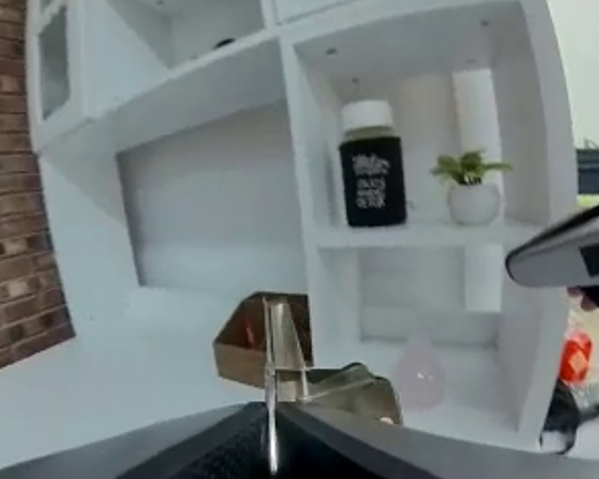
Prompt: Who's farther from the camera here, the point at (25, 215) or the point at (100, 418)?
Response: The point at (25, 215).

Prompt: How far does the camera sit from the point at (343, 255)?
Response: 46.7 cm.

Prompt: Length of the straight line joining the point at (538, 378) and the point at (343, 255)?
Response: 30.0 cm.

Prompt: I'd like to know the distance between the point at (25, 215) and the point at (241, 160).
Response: 62.3 cm.

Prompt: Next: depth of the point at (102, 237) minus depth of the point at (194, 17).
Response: 12.2 cm.

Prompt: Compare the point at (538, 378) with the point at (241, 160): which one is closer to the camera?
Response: The point at (538, 378).

